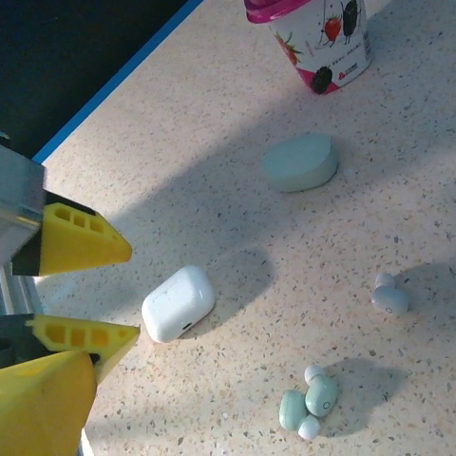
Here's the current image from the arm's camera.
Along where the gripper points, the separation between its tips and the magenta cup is 10.5 inches.
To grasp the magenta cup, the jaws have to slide right.
